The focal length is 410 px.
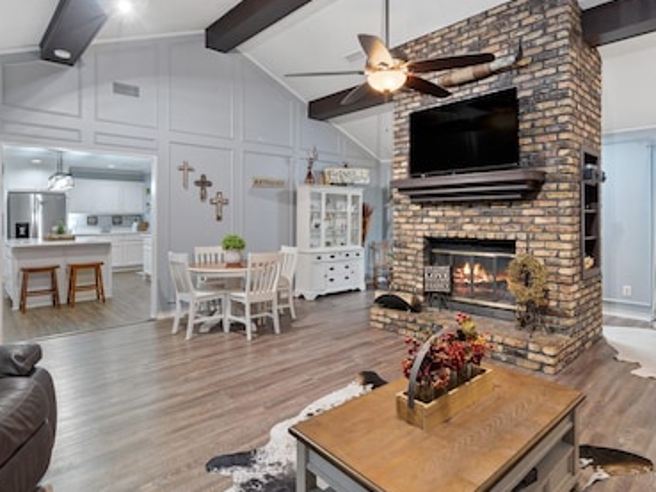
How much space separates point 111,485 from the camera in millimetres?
2167

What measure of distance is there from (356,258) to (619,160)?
4.17m

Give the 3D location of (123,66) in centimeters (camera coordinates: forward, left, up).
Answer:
(517, 253, 226)

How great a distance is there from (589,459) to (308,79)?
228 inches

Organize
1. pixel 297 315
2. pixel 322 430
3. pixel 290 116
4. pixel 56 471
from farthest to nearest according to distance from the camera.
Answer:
1. pixel 290 116
2. pixel 297 315
3. pixel 56 471
4. pixel 322 430

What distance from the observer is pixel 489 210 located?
423 cm

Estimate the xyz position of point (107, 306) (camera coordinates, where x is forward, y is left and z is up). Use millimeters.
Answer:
(6355, 3243, -867)

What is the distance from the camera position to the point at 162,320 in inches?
216

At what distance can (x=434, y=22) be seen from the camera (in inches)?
175

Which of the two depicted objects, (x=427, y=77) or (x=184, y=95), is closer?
(x=427, y=77)

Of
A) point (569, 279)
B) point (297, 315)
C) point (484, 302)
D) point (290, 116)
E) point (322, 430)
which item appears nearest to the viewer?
point (322, 430)

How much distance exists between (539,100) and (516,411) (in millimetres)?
3116

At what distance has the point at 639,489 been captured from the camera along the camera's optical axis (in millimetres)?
2021

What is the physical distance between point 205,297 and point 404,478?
3.70 m

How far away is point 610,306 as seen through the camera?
18.1ft

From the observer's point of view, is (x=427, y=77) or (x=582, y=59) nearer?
(x=582, y=59)

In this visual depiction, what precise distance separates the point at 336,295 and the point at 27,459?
5251 millimetres

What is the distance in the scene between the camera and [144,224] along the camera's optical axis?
33.1 feet

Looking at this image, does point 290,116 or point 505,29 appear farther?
point 290,116

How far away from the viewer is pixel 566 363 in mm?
3583

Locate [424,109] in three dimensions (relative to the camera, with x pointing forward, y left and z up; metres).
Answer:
(4.62, -1.12, 1.59)

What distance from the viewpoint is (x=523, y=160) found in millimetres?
3934

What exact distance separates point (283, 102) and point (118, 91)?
248 cm
